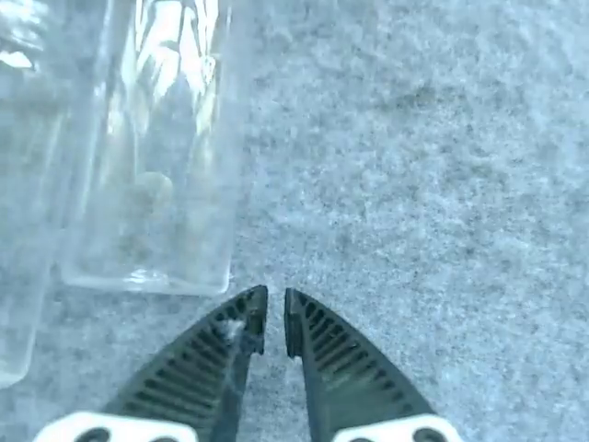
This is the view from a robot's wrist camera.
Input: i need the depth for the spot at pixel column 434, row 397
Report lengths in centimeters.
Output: By my estimate, the spot at pixel column 434, row 397 is 13.4 cm from the camera.
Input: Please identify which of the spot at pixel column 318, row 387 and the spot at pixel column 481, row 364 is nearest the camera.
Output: Out of the spot at pixel column 318, row 387 and the spot at pixel column 481, row 364, closest to the camera is the spot at pixel column 318, row 387.
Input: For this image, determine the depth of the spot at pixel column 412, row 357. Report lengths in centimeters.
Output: The distance from the camera to the spot at pixel column 412, row 357 is 13.5 cm.
